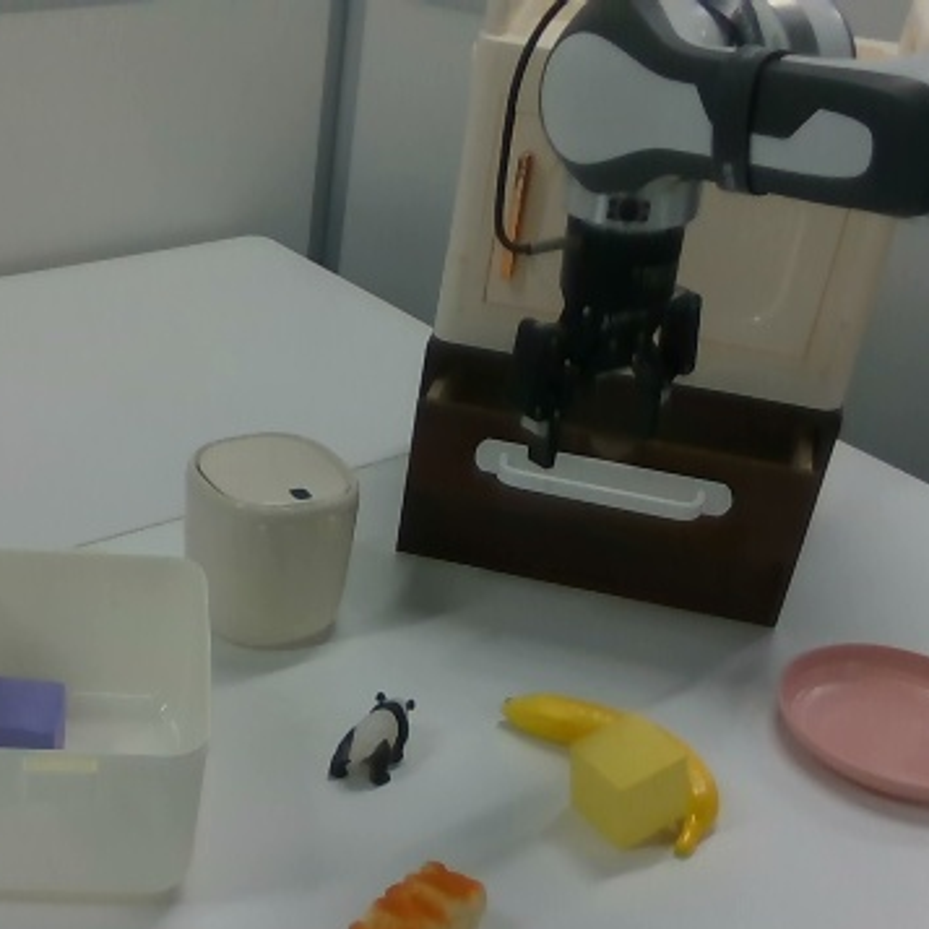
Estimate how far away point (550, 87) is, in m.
0.852
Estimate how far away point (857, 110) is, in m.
0.719
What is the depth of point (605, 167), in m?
0.848
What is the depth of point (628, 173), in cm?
83.9
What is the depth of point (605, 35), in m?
0.822
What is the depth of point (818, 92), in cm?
73.1
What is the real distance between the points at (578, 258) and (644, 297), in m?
0.048
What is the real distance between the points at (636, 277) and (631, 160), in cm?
17.8
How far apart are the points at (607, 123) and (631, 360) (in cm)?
26.5
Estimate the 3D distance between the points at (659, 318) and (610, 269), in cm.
8.1
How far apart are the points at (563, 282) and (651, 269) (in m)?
0.061
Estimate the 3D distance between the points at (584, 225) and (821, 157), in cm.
28.9
